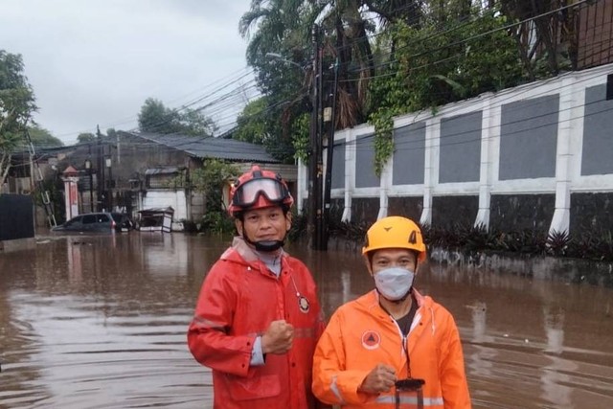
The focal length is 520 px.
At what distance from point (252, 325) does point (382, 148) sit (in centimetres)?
1432

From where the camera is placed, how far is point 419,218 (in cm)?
1475

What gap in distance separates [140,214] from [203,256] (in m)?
13.0

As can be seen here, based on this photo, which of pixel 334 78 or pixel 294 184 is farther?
pixel 294 184

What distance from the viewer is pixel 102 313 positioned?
299 inches

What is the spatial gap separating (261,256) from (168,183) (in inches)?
1000

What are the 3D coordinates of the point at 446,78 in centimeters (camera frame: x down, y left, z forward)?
(-335, -372, 1378)

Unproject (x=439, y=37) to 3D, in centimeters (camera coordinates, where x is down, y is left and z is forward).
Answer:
(-452, -360, 1409)

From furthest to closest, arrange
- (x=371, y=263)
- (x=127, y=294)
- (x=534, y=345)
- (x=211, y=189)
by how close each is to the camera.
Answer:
(x=211, y=189) > (x=127, y=294) > (x=534, y=345) > (x=371, y=263)

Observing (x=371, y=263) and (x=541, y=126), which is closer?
(x=371, y=263)

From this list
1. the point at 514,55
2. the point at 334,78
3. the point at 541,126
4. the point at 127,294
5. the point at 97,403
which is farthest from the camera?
the point at 334,78

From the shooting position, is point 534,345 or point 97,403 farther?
point 534,345

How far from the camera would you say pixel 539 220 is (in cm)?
1126

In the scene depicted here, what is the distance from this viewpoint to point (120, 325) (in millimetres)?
6859

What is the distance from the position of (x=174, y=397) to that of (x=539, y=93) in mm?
9951

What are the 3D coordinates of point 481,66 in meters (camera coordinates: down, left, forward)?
(-3.59, -4.55, 13.52)

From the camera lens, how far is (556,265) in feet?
33.2

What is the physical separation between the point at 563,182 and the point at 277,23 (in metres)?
13.0

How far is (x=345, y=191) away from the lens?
715 inches

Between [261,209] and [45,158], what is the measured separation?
1361 inches

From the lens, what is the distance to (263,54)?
2152cm

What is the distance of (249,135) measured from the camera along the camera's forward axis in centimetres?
3095

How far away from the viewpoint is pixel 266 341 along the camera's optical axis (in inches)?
71.7
